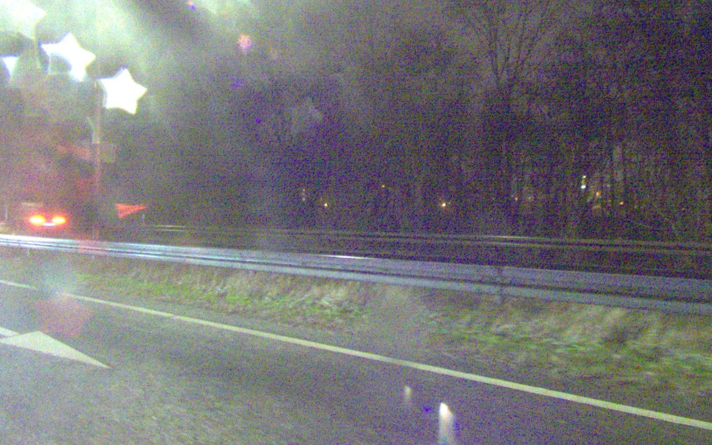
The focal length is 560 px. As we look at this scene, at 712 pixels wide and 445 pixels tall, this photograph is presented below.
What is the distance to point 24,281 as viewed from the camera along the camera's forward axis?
10.4m

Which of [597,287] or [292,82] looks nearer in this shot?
[597,287]

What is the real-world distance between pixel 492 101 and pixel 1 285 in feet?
116

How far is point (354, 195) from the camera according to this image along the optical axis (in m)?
24.5

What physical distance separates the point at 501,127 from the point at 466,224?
21.4 meters

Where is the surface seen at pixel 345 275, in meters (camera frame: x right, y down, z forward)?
(-0.15, 0.65, 7.33)

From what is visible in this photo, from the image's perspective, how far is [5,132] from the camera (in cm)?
4968

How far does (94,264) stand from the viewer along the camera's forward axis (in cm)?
1115

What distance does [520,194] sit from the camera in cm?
2119

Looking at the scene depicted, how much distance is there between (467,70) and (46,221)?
837 inches

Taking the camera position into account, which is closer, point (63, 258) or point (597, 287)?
point (597, 287)

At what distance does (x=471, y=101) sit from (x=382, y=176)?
4549 mm

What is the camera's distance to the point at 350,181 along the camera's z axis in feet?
92.3

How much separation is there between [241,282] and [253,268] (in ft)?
1.11

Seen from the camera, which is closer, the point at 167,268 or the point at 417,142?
the point at 167,268

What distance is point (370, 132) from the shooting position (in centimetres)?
2255

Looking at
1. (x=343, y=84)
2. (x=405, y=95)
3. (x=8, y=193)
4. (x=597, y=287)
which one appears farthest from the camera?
(x=8, y=193)

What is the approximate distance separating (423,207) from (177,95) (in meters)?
22.3

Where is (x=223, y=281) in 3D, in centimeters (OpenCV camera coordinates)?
(-208, 91, 872)

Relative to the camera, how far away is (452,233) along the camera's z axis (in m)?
21.5

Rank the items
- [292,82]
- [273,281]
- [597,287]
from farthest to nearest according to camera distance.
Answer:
[292,82]
[273,281]
[597,287]

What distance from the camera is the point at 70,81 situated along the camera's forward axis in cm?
4330

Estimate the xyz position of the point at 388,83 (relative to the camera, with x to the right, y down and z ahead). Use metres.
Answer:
(1.32, -5.54, 23.19)
